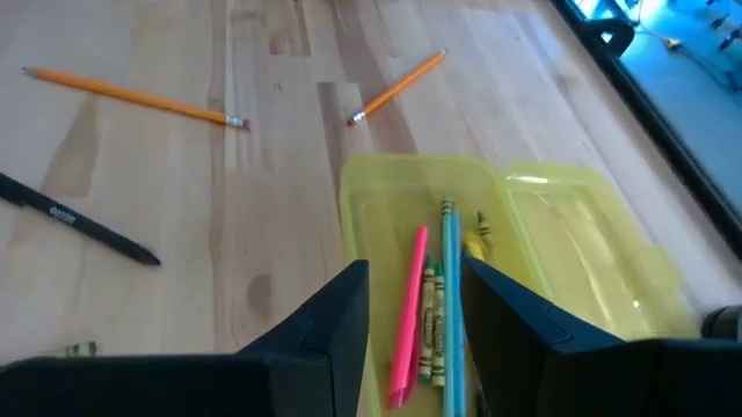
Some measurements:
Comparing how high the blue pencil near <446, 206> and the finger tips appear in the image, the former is higher.
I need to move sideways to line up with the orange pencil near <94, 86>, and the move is 254 millimeters left.
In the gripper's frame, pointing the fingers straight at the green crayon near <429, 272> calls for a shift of 29 millimeters right and 92 millimeters down.
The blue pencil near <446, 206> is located 229 millimeters from the end effector's fingertips.
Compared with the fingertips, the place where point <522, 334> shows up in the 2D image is lower.
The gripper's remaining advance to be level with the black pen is 147 millimeters.
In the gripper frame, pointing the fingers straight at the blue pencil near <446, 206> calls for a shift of 49 millimeters right and 58 millimeters down.
